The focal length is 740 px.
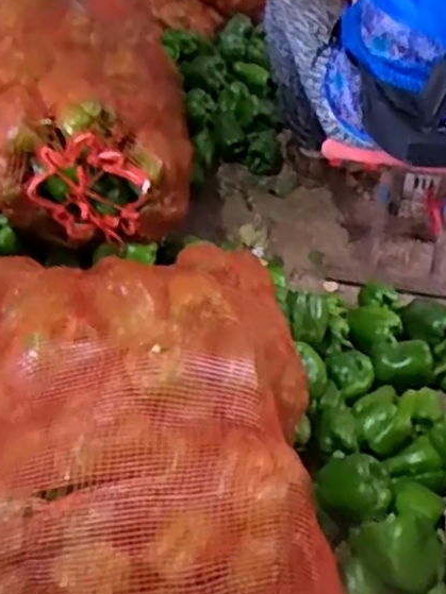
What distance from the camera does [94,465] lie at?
771mm

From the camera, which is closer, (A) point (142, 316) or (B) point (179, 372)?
(B) point (179, 372)

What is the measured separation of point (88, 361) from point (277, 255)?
0.919 m

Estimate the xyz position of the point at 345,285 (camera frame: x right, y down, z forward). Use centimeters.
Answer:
(26.5, -2.6, 160.2)

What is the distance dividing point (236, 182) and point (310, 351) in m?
0.883

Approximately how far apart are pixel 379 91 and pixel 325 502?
0.631m

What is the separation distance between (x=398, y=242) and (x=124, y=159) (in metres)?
0.668

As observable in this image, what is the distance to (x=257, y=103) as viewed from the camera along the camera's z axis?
2.057 meters

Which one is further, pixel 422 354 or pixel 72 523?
pixel 422 354

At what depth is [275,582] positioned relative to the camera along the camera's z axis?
771mm

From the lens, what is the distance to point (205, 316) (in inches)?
35.58

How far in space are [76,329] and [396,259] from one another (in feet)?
3.007

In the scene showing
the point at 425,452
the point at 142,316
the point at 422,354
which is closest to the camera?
the point at 142,316

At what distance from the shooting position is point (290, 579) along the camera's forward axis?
2.556ft

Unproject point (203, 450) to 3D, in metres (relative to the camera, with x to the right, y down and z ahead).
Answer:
(-0.021, 0.171, 0.824)

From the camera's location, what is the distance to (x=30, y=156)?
1.350 m

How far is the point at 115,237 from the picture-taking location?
1497 mm

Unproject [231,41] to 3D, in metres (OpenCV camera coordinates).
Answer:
(0.026, -0.788, 2.256)

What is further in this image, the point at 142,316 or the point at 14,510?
the point at 142,316

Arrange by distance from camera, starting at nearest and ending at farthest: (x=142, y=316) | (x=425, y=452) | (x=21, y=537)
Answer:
1. (x=21, y=537)
2. (x=142, y=316)
3. (x=425, y=452)

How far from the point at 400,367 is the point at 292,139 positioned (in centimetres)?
100.6

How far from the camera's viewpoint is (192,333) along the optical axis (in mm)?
897

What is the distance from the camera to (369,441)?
3.687 ft
